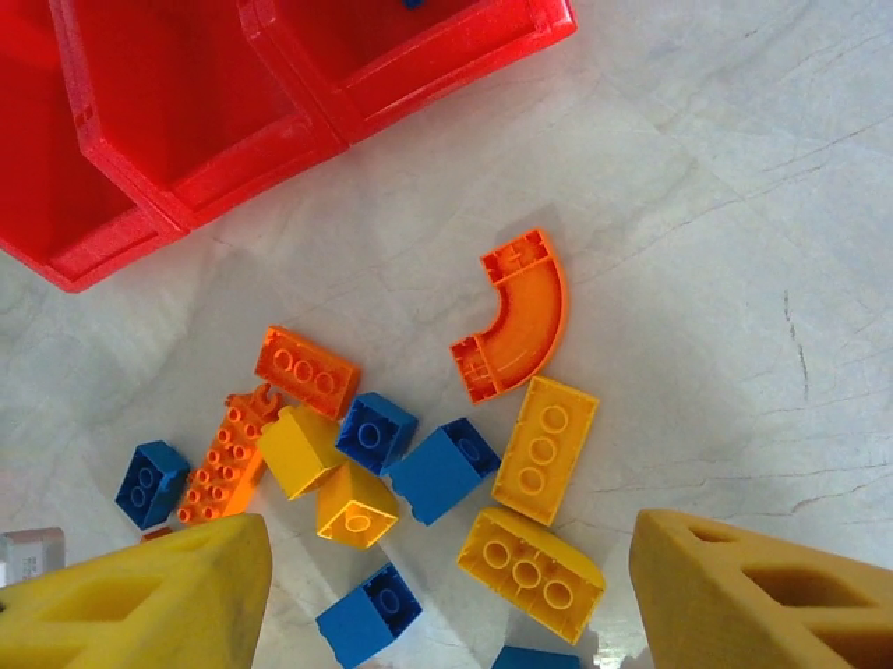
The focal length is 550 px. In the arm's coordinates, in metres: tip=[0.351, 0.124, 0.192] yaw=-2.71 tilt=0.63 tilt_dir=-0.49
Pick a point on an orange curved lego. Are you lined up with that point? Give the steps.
Orange curved lego: pixel (497, 358)
Spot straight below the gripper: (602, 420)
Error right in the picture ≈ -0.047 m
Error up in the picture ≈ 0.030 m
Picture right, in the arm's axes = (cos(yaw), sin(yaw)) = (cos(-2.71), sin(-2.71)) = (-0.908, -0.418)
Picture up, in the arm's axes = (-sin(yaw), cos(yaw)) = (0.418, -0.908)
Move = error right × picture right + error up × picture up = -0.047 × (-0.908, -0.418) + 0.030 × (0.418, -0.908) = (0.055, -0.008) m
New position = tip + move = (0.351, 0.124) + (0.055, -0.008) = (0.406, 0.116) m
Length of the move = √(0.055² + (-0.008)²) = 0.056 m
Lined up (within 0.02 m)? 0.056 ≥ 0.02, so no
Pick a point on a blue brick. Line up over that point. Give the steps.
Blue brick: pixel (448, 466)
Spot straight below the gripper: (602, 420)
Error right in the picture ≈ -0.066 m
Error up in the picture ≈ -0.020 m
Picture right, in the arm's axes = (cos(yaw), sin(yaw)) = (cos(-2.71), sin(-2.71)) = (-0.908, -0.418)
Picture up, in the arm's axes = (-sin(yaw), cos(yaw)) = (0.418, -0.908)
Move = error right × picture right + error up × picture up = -0.066 × (-0.908, -0.418) + (-0.020) × (0.418, -0.908) = (0.052, 0.046) m
New position = tip + move = (0.351, 0.124) + (0.052, 0.046) = (0.403, 0.170) m
Length of the move = √(0.052² + 0.046²) = 0.069 m
Lined up before moving (within 0.02 m)? 0.069 ≥ 0.02, so no
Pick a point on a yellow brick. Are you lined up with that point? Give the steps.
Yellow brick: pixel (509, 551)
Spot straight below the gripper: (602, 420)
Error right in the picture ≈ -0.040 m
Error up in the picture ≈ -0.060 m
Picture right, in the arm's axes = (cos(yaw), sin(yaw)) = (cos(-2.71), sin(-2.71)) = (-0.908, -0.418)
Picture up, in the arm's axes = (-sin(yaw), cos(yaw)) = (0.418, -0.908)
Move = error right × picture right + error up × picture up = -0.040 × (-0.908, -0.418) + (-0.060) × (0.418, -0.908) = (0.011, 0.071) m
New position = tip + move = (0.351, 0.124) + (0.011, 0.071) = (0.362, 0.195) m
Length of the move = √(0.011² + 0.071²) = 0.072 m
Lined up (within 0.02 m)? 0.072 ≥ 0.02, so no
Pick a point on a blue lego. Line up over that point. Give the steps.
Blue lego: pixel (360, 623)
Spot straight below the gripper: (602, 420)
Error right in the picture ≈ -0.117 m
Error up in the picture ≈ -0.104 m
Picture right, in the arm's axes = (cos(yaw), sin(yaw)) = (cos(-2.71), sin(-2.71)) = (-0.908, -0.418)
Picture up, in the arm's axes = (-sin(yaw), cos(yaw)) = (0.418, -0.908)
Move = error right × picture right + error up × picture up = -0.117 × (-0.908, -0.418) + (-0.104) × (0.418, -0.908) = (0.063, 0.143) m
New position = tip + move = (0.351, 0.124) + (0.063, 0.143) = (0.414, 0.267) m
Length of the move = √(0.063² + 0.143²) = 0.156 m
Lined up before moving (within 0.02 m)? 0.156 ≥ 0.02, so no
